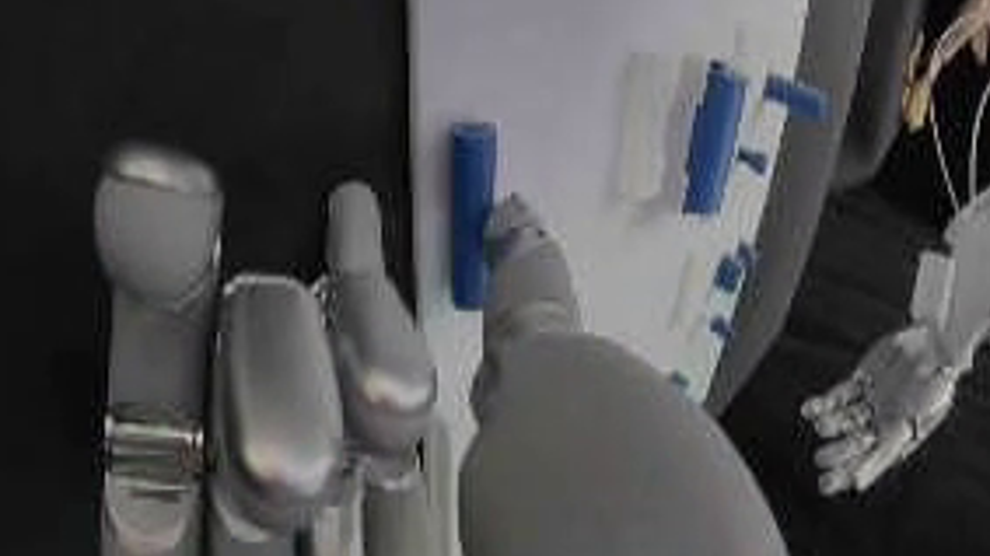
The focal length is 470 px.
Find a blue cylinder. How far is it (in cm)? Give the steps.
Location: (715, 138)
Opposite edges: (698, 215), (727, 71)
Size in pixels = √((727 - 698)² + (215 - 71)²) = 147 px
Physical size ≈ 5.9 cm
Distance = focal length · physical size / size in pixels = 470 · 5.9 / 147 = 18.9 cm
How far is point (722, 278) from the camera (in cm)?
33.3
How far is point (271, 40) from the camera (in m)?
0.105
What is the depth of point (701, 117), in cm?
20.0
